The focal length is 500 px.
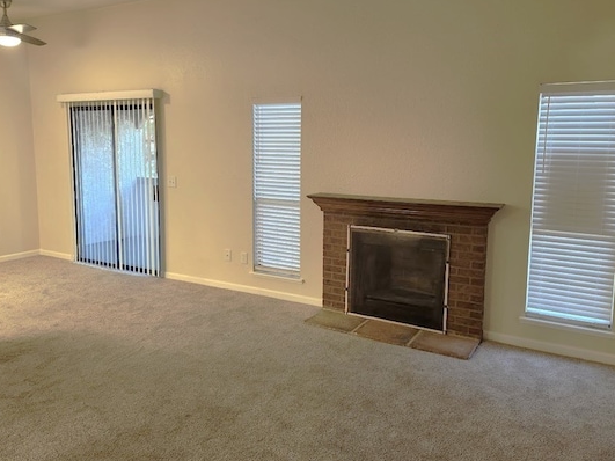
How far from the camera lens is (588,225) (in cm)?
347

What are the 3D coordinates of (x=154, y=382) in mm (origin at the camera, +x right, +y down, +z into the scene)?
(-952, 947, 3136)

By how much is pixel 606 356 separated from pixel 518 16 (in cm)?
244

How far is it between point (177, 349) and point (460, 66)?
2952 millimetres

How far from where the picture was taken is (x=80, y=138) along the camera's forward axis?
19.5 feet

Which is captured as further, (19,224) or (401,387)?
(19,224)

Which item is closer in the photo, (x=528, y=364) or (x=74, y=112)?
(x=528, y=364)

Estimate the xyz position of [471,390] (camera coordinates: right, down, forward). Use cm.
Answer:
(100, 97, 309)

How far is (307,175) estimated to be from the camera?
455 centimetres

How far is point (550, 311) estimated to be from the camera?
368 cm

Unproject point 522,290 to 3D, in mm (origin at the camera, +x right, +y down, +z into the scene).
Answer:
(1592, 440, 3739)

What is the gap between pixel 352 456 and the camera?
95.0 inches

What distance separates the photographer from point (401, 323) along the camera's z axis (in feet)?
13.7

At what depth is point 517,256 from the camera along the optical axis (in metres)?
3.73

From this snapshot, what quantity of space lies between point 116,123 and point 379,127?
3.09 m

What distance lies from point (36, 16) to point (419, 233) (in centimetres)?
522

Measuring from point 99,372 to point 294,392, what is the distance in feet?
4.27

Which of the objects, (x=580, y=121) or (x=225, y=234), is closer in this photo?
(x=580, y=121)

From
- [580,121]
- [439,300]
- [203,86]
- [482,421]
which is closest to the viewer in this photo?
[482,421]

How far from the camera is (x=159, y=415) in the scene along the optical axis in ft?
9.07

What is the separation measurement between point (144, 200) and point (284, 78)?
216cm

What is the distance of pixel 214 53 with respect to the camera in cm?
485

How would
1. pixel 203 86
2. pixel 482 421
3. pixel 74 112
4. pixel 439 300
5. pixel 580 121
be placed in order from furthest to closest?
pixel 74 112, pixel 203 86, pixel 439 300, pixel 580 121, pixel 482 421
